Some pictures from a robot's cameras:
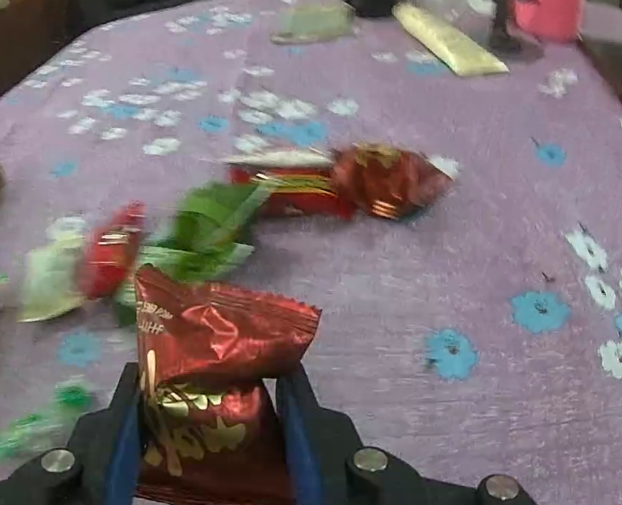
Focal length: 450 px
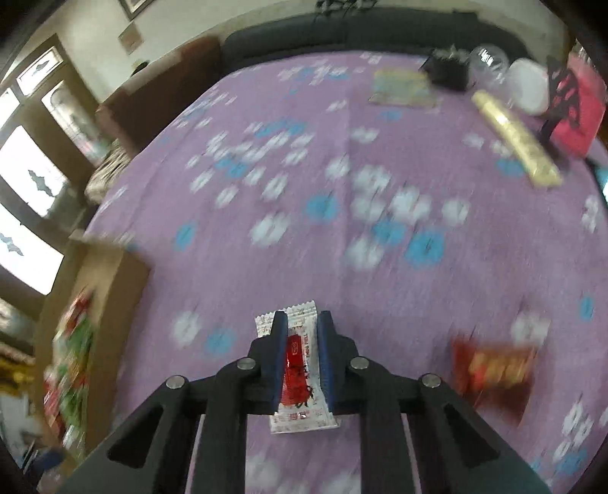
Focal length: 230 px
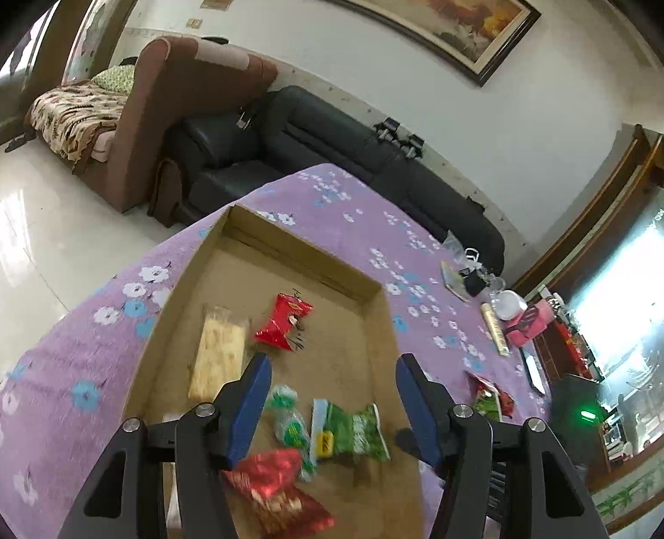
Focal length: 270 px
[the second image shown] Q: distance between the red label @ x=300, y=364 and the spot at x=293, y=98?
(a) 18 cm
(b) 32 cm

(b)

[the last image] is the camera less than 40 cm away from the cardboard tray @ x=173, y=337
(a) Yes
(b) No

(a)

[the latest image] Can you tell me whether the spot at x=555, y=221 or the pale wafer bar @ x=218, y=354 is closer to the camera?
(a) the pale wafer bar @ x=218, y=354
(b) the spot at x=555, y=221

(a)

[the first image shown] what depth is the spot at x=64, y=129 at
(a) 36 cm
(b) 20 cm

(a)

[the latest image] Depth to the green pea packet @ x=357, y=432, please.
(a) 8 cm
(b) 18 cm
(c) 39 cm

(b)

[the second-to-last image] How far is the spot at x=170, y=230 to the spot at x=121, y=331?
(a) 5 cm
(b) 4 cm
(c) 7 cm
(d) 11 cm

(d)

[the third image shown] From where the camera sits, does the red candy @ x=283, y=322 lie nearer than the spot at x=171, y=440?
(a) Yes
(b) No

(b)

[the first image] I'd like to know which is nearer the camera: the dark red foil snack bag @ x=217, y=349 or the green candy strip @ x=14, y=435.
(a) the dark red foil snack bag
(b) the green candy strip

(a)

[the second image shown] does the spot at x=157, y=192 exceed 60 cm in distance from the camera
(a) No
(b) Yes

(a)

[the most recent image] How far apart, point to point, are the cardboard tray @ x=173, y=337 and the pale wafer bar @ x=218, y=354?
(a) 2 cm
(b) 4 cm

(b)

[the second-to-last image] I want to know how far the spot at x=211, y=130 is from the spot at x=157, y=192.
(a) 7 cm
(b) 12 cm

(b)

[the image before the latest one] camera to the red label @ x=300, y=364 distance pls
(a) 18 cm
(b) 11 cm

(b)

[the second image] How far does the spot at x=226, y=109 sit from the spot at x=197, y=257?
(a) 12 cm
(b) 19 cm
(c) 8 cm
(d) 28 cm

(d)

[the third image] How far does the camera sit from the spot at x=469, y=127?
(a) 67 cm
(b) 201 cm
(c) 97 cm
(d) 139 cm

(d)

